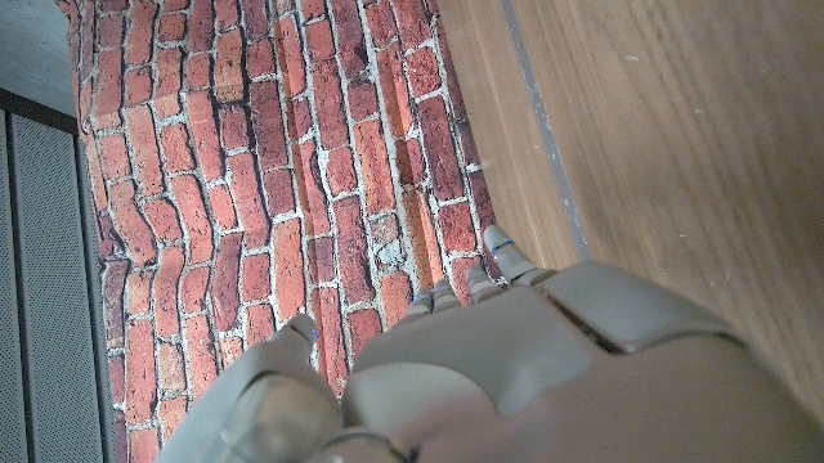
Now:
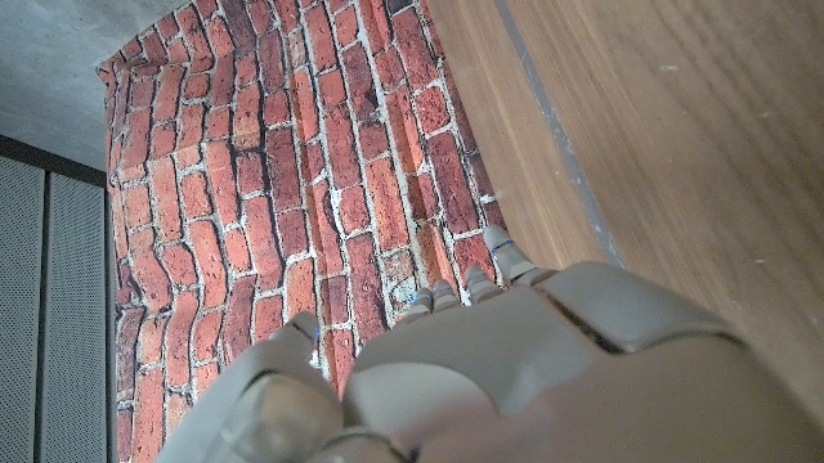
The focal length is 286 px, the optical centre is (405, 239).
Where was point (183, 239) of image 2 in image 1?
[166, 194]
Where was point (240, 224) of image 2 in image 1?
[224, 181]
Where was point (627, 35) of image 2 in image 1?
[602, 20]
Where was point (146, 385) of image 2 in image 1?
[135, 334]
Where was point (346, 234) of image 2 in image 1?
[334, 196]
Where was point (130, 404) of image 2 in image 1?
[121, 351]
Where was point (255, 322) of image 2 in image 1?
[243, 278]
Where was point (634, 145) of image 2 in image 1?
[599, 127]
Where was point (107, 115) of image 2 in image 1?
[72, 53]
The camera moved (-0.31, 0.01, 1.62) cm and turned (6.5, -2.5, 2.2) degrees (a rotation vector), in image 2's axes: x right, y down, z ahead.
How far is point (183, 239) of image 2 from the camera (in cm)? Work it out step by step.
In image 1: (166, 194)
Lens distortion: small
With the camera's turn undone = (166, 194) rotated by (-6.5, 2.5, -2.2) degrees = (188, 236)
Shift in x = 188 - 183 = 5 px, too small to triangulate
Depth: about 61.3 cm
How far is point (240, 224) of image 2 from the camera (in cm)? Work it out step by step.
In image 1: (224, 181)
Lens distortion: small
With the camera's turn undone = (224, 181) rotated by (-6.5, 2.5, -2.2) degrees = (242, 222)
Shift in x = 242 - 240 = 2 px, too small to triangulate
Depth: about 60.3 cm
